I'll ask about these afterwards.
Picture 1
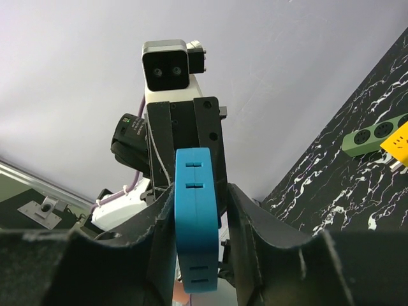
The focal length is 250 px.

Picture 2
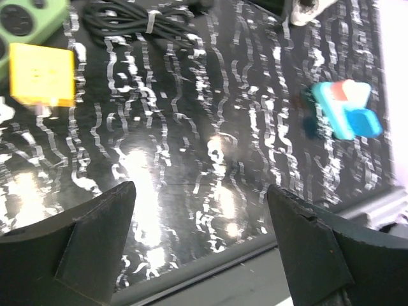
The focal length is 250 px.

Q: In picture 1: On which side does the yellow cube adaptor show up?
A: Right
